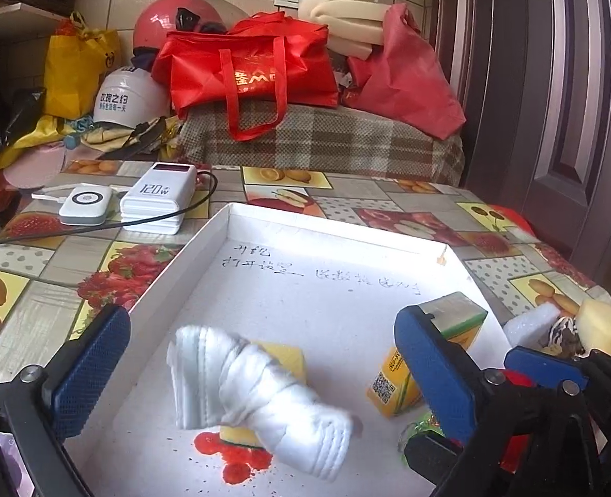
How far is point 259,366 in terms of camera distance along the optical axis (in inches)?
4.79

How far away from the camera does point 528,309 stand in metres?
0.319

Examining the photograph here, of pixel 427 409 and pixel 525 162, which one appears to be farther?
pixel 525 162

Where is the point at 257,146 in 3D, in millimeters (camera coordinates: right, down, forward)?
(-104, -226, 680)

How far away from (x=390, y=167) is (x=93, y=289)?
2.301 ft

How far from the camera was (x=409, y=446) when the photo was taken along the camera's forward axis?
0.099 meters

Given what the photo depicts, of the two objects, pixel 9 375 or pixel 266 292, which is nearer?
pixel 9 375

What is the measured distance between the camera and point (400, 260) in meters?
0.336

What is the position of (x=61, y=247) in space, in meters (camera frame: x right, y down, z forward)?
(-0.242, 0.004, 0.251)

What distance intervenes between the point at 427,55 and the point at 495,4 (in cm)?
32.4

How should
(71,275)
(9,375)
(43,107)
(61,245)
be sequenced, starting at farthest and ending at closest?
1. (43,107)
2. (61,245)
3. (71,275)
4. (9,375)

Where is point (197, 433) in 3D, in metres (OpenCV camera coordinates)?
(-0.054, 0.102, 0.146)

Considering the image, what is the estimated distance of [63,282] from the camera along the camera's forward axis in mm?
215

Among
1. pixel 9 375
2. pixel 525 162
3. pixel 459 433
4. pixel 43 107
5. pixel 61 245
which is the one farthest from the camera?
pixel 525 162

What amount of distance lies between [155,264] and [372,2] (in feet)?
2.595

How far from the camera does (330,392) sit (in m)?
0.190

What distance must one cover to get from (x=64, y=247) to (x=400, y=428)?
13.08 inches

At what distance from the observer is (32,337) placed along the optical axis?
6.20 inches

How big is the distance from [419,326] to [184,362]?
8.9 centimetres

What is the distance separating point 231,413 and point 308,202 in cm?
39.1

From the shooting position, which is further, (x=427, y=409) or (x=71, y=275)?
(x=71, y=275)

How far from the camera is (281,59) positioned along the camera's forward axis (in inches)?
22.68

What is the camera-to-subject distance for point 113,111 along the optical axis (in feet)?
2.026
